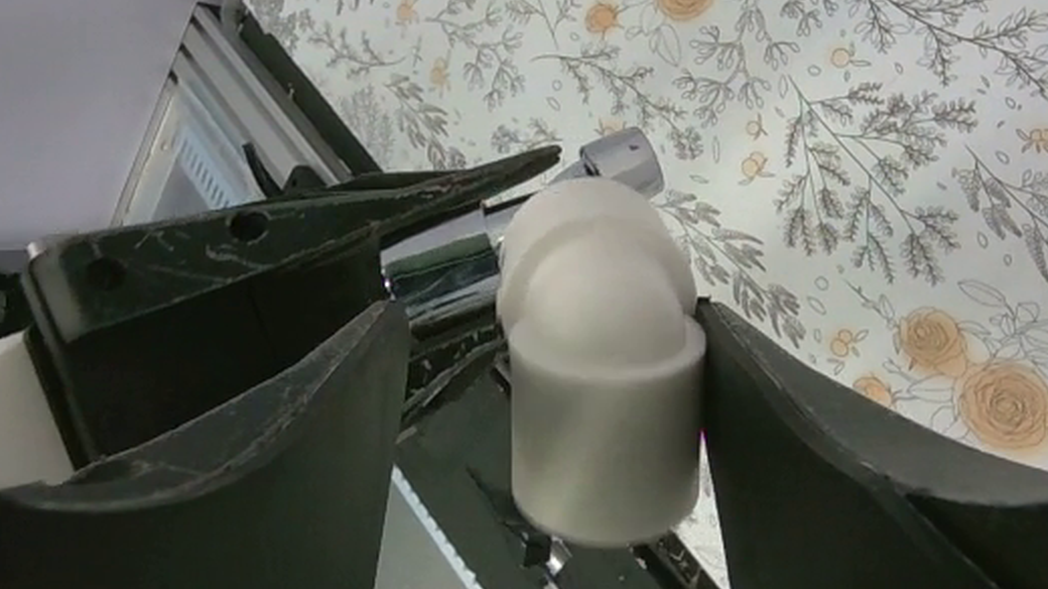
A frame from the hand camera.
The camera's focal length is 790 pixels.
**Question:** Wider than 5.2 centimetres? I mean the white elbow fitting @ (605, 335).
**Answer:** no

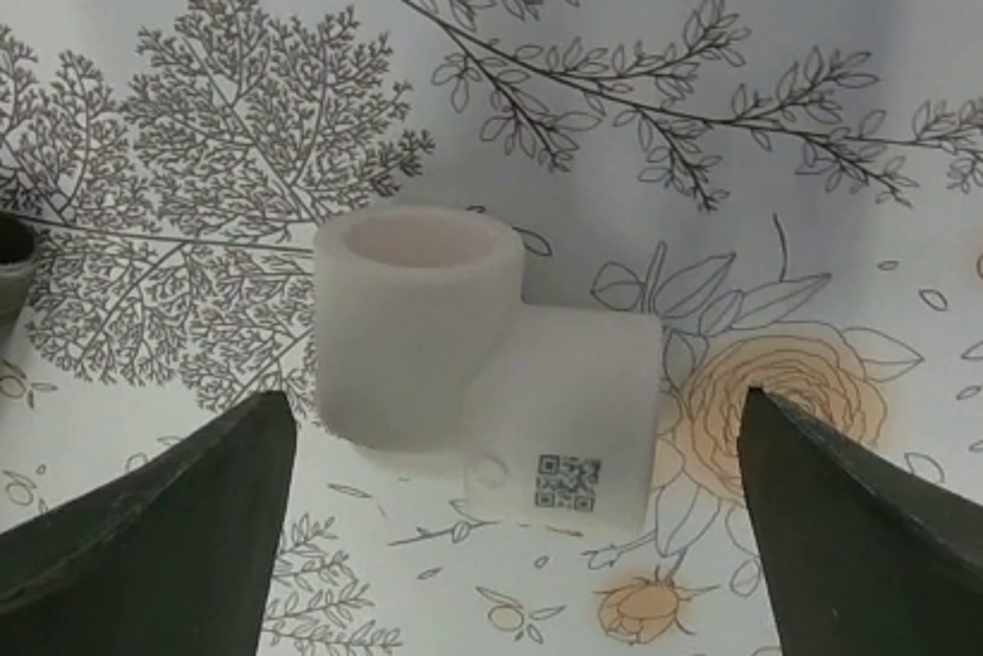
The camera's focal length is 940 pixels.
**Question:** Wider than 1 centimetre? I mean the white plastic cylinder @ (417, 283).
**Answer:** yes

